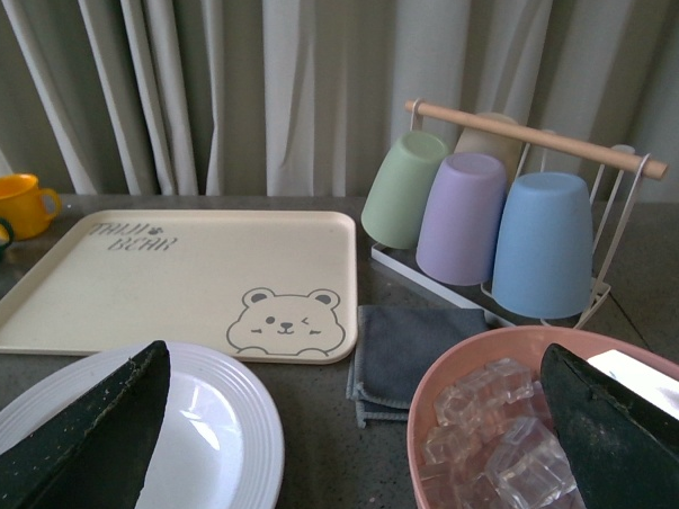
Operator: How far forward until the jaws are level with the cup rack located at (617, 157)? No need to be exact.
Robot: 11 inches.
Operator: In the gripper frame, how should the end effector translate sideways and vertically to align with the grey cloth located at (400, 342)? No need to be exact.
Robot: 3 inches right and 8 inches down.
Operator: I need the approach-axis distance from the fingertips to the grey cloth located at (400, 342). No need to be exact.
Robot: 9 inches.
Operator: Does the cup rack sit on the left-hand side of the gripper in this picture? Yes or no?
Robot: No.
